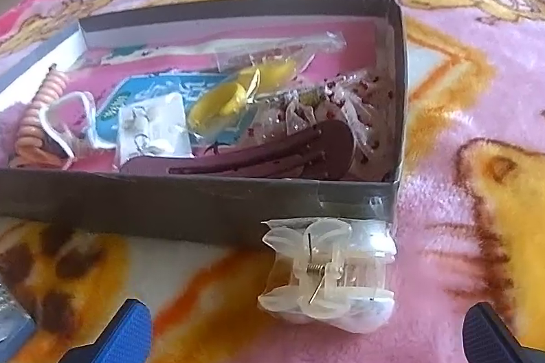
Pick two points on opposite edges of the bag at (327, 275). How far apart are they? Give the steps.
Real span ≈ 3.5 cm
Edge pixels: (325, 323), (331, 218)
Span in pixels = √((331 − 325)² + (323 − 218)²) = 105 px
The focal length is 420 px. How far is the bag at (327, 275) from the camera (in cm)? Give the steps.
Depth = focal length × real span ÷ span in pixels = 420 × 3.5 ÷ 105 = 14.0 cm
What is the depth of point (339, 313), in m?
0.128
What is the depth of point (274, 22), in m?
0.330
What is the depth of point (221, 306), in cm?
15.8
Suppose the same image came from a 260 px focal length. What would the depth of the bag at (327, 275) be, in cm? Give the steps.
Depth = focal length × real span ÷ span in pixels = 260 × 3.5 ÷ 105 = 8.7 cm
